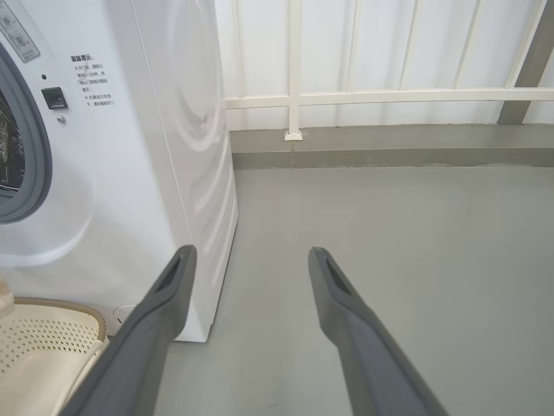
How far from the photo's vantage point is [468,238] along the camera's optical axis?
69.7cm

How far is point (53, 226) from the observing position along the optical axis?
0.352 meters

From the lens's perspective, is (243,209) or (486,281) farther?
(243,209)

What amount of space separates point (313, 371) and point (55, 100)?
20.07 inches

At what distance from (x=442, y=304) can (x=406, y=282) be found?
69 mm

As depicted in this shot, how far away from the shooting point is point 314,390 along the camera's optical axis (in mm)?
435

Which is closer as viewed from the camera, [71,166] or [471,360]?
[71,166]

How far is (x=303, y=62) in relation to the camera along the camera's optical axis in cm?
93.4

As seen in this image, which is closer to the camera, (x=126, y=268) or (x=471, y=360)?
(x=126, y=268)

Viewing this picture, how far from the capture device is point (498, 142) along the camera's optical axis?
96.3cm

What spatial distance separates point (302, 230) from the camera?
2.424ft

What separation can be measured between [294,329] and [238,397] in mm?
147

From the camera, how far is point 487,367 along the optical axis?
45.8 cm

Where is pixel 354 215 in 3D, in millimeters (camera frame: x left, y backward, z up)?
(-208, -782, -21)

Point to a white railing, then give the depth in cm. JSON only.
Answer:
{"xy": [393, 95], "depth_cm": 93.1}

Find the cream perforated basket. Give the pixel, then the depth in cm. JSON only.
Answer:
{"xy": [19, 346], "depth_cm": 45.2}

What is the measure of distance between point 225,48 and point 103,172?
765 millimetres

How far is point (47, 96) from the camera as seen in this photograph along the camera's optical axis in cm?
25.3

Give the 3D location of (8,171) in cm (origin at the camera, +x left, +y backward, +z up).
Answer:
(47.9, -44.0, 6.5)
